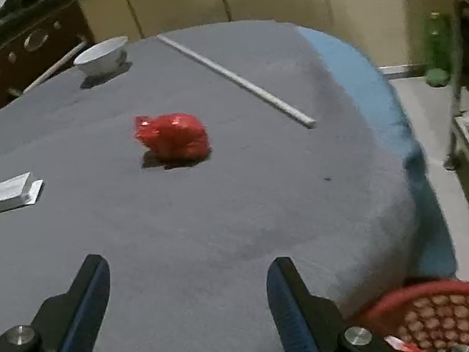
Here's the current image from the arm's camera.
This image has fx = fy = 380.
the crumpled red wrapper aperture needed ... 3.0 inches
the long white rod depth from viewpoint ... 20.4 inches
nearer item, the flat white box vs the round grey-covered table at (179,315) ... the round grey-covered table
